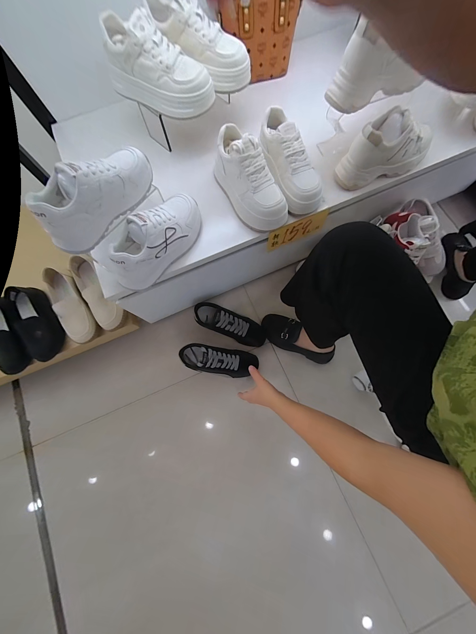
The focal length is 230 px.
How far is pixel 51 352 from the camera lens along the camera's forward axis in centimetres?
63.5

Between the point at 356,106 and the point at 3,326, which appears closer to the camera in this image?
the point at 356,106

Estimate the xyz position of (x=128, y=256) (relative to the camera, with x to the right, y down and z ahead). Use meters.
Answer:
(-0.202, -0.111, 0.427)

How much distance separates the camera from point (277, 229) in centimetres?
52.6

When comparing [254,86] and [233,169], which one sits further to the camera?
[254,86]

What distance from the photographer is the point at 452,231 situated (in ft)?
2.781

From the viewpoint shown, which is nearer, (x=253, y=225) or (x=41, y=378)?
(x=253, y=225)

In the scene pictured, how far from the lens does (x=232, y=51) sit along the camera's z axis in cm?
47.3

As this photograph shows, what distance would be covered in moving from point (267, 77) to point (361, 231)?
0.623m

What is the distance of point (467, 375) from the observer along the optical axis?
0.775ft

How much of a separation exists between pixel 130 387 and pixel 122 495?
330 mm

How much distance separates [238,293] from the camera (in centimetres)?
78.5

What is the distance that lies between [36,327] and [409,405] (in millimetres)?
882

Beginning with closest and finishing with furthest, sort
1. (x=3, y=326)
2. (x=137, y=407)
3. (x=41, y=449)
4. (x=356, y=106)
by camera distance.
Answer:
(x=356, y=106) < (x=3, y=326) < (x=41, y=449) < (x=137, y=407)

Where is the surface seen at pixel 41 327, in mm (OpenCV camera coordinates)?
(-529, 29, 622)

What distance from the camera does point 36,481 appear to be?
66.7 cm

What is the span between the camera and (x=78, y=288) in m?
0.640

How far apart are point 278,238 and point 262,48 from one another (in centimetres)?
48.7

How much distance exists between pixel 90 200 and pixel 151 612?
1112 mm

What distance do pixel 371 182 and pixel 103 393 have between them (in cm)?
95.9

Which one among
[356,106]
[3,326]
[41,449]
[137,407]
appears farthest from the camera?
[137,407]

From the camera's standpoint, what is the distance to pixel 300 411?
455mm

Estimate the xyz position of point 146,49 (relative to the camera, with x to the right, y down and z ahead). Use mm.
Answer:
(-173, -504, 434)
